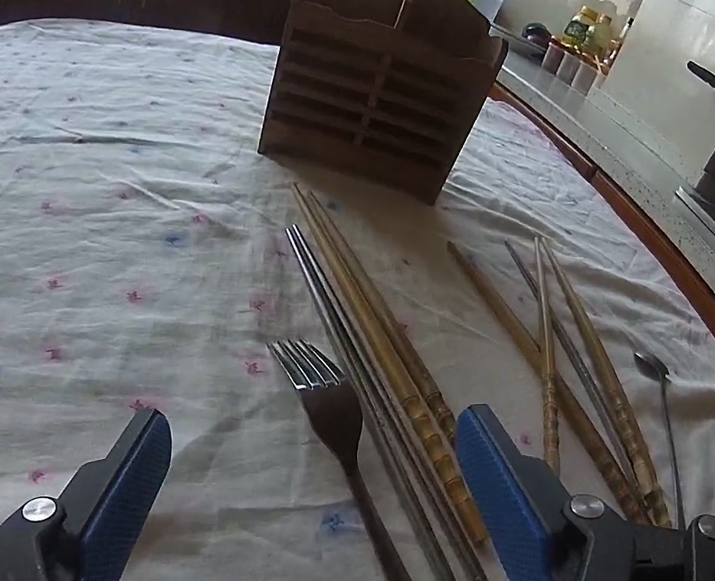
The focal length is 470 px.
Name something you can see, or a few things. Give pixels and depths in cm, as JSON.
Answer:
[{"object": "wooden utensil holder", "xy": [378, 103], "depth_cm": 34.9}, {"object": "fork", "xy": [347, 455], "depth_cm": 20.2}, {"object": "flowered cloth", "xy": [2, 264], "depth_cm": 20.1}]

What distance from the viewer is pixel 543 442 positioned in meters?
0.249

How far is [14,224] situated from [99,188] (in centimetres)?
6.3

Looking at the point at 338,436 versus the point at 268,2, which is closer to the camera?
the point at 338,436

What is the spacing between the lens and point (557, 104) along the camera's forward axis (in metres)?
0.770

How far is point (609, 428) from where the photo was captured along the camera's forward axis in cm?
27.5

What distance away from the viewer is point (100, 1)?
0.957 m

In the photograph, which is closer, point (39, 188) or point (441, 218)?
point (39, 188)

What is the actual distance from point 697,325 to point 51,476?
58.9cm

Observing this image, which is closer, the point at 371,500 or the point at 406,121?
the point at 371,500

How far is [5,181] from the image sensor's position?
0.244 metres

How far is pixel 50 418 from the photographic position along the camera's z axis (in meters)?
0.160

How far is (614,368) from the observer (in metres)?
0.329

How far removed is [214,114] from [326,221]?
16.9cm

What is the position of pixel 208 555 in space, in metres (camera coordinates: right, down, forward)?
(-0.052, 0.096, 0.149)

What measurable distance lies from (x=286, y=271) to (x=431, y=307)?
9.2cm

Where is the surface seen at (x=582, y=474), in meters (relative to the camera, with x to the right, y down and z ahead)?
(0.132, 0.106, 0.242)

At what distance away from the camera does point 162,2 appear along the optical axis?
100.0 cm
